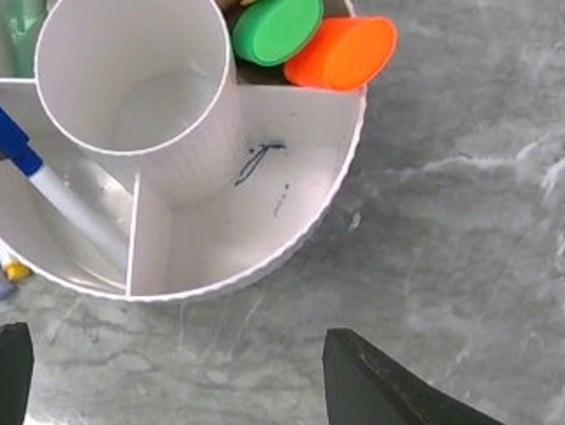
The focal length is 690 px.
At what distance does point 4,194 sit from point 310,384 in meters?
0.158

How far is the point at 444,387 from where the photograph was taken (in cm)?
31.2

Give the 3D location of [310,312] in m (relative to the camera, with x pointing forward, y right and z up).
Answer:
(0.317, 0.012, -0.046)

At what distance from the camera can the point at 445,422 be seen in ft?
0.305

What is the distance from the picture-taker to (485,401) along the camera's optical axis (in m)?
0.311

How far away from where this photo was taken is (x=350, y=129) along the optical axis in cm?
24.1

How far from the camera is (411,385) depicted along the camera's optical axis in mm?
108

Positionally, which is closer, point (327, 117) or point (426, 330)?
point (327, 117)

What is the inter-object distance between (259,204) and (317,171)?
1.11 inches

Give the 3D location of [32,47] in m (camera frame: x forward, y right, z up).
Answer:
(0.261, -0.098, 0.064)

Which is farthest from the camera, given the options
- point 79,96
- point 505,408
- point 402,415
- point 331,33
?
point 505,408

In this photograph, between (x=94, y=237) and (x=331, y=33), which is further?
(x=94, y=237)

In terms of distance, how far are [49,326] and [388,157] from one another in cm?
17.9

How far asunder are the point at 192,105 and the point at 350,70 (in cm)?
11.1

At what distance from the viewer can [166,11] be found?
0.238 metres

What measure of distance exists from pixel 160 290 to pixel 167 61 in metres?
0.096

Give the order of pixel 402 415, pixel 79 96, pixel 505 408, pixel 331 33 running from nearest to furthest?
pixel 402 415, pixel 331 33, pixel 79 96, pixel 505 408

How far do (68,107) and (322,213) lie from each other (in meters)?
0.094

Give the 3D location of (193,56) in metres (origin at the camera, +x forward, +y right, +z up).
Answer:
(0.270, -0.035, 0.061)

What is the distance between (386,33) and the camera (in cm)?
21.0

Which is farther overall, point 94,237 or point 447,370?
point 447,370

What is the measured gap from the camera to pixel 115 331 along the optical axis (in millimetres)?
315

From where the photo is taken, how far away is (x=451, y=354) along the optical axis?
314mm
